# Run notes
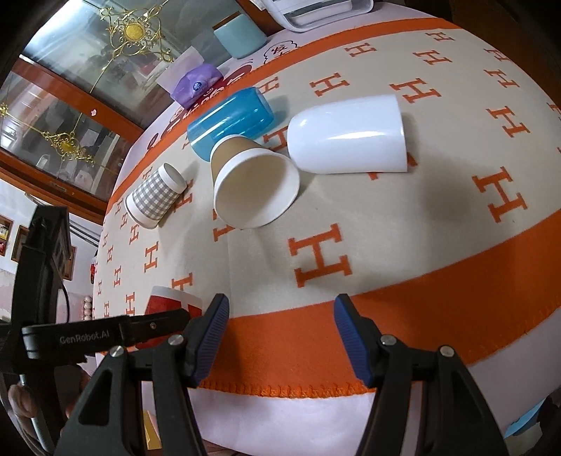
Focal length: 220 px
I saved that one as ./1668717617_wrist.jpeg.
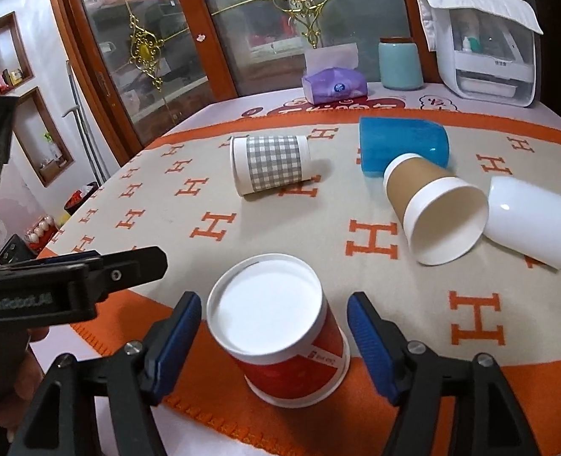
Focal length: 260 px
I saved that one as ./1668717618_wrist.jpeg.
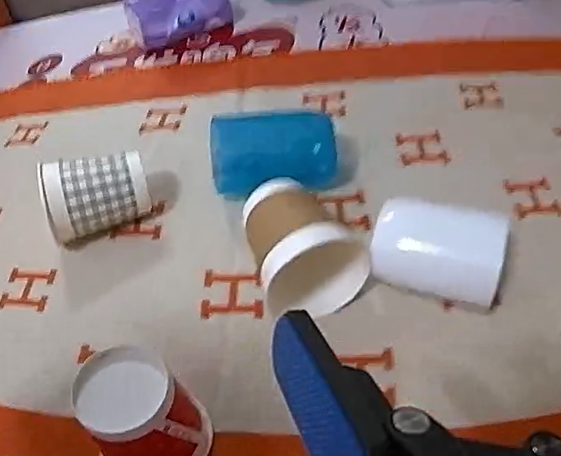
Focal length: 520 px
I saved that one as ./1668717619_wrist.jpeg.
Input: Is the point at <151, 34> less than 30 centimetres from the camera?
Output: No.
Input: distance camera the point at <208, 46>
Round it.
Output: 64 centimetres.
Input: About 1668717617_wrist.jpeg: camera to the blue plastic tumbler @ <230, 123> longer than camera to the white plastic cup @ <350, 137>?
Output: Yes.
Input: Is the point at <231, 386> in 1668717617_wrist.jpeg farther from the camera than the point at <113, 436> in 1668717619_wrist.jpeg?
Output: No.
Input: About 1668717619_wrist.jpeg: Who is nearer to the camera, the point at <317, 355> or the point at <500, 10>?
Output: The point at <317, 355>.
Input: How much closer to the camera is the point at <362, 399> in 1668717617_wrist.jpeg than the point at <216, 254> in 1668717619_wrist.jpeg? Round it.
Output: 28 centimetres.
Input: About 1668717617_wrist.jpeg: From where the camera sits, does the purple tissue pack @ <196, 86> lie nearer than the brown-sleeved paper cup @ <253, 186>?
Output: No.
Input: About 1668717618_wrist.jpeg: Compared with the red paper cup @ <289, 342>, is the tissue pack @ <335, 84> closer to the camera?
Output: No.
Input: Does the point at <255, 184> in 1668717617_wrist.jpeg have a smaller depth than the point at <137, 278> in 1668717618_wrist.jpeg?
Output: No.
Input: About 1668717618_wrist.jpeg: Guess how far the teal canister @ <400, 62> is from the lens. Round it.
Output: 47 centimetres.
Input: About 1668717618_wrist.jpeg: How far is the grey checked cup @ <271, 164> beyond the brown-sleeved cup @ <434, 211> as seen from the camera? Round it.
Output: 11 centimetres.
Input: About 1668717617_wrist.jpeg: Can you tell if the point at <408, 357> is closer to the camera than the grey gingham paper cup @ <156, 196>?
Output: Yes.
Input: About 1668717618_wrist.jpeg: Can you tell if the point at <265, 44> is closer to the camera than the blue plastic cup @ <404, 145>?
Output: No.
